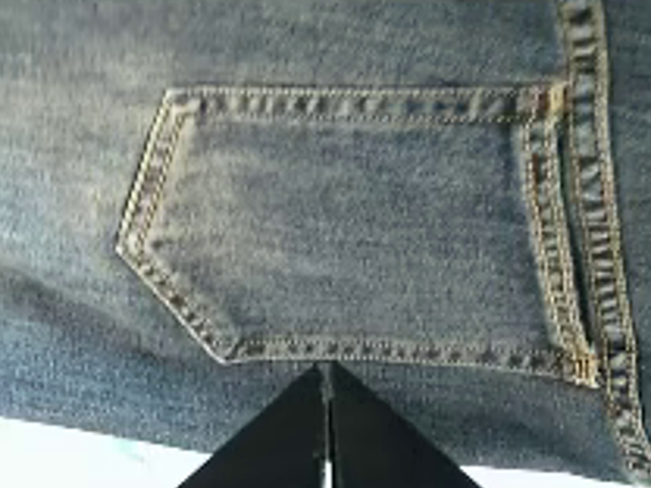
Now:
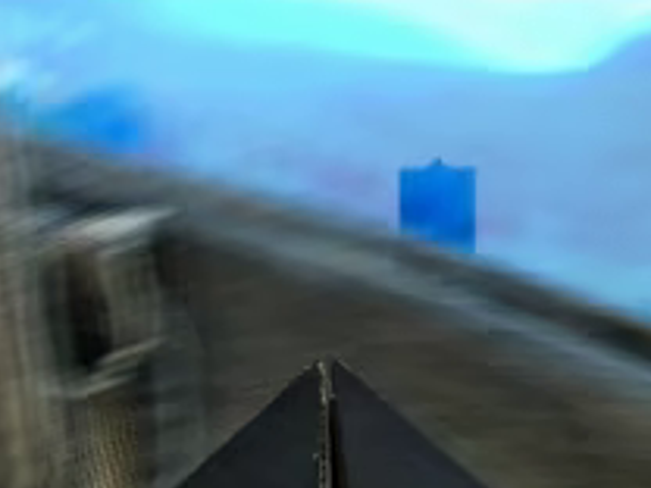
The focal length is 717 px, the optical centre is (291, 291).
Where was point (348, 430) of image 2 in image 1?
on the gripper
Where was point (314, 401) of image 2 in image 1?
on the gripper
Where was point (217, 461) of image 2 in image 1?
on the gripper
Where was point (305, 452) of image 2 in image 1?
on the gripper
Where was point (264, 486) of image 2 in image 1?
on the gripper
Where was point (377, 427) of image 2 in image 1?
on the gripper
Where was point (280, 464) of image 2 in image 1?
on the gripper
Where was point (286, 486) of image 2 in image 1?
on the gripper
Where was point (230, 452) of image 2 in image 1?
on the gripper
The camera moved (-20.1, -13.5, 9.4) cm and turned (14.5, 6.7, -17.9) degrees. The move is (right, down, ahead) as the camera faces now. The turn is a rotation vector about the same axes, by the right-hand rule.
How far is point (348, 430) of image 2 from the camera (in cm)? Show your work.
Same point in image 1: it moves with the camera, so can't triangulate
Estimated depth ≈ 12.9 cm
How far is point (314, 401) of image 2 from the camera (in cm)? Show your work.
Same point in image 1: it moves with the camera, so can't triangulate
Estimated depth ≈ 14.1 cm
